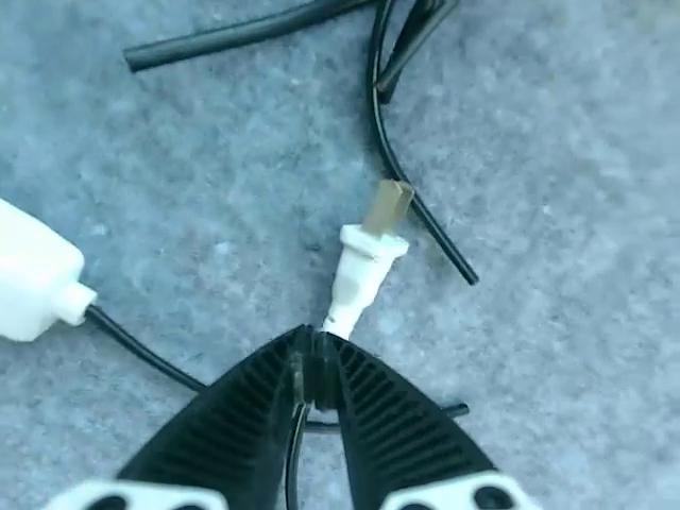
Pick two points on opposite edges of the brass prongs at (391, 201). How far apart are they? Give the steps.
Actual size ≈ 1.7 cm
Edges: (376, 236), (400, 182)
Apparent size = √((400 - 376)² + (236 - 182)²) = 59 px
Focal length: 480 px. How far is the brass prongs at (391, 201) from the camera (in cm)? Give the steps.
Distance from the camera = focal length × actual size / apparent size = 480 × 1.7 / 59 = 13.8 cm
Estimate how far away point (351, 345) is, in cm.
12.0
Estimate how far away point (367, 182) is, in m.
0.141
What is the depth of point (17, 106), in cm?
13.3
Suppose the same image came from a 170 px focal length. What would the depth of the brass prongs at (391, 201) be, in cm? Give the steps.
Distance from the camera = focal length × actual size / apparent size = 170 × 1.7 / 59 = 4.9 cm
